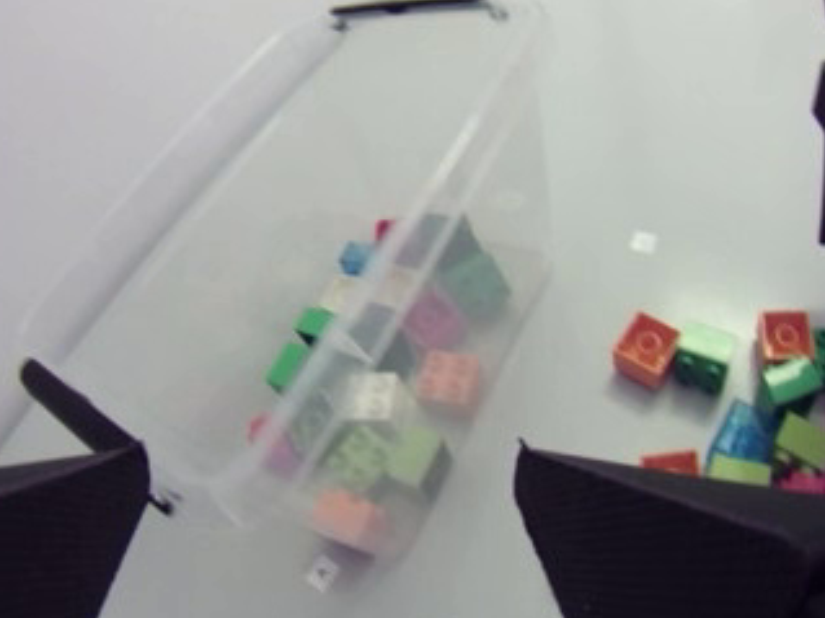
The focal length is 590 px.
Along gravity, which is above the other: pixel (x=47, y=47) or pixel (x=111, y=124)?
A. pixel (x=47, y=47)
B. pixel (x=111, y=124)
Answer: A.
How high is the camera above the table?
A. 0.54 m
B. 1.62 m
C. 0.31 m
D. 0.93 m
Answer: C.
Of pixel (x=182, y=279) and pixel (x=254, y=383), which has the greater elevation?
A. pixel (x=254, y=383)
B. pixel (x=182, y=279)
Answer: B.
